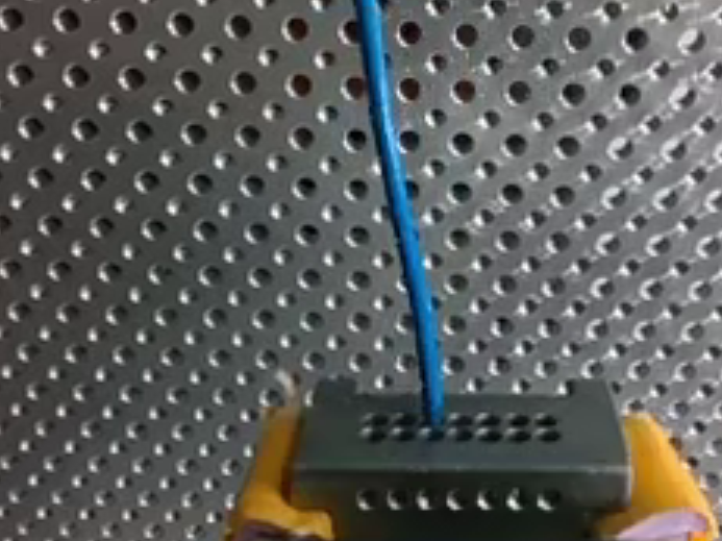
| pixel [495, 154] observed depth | 356 mm. |
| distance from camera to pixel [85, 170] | 373 mm. |
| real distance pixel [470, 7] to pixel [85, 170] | 158 mm. |
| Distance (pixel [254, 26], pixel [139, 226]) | 95 mm. |
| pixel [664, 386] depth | 400 mm. |
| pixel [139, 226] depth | 382 mm. |
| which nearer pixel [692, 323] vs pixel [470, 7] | Pixel [470, 7]. |
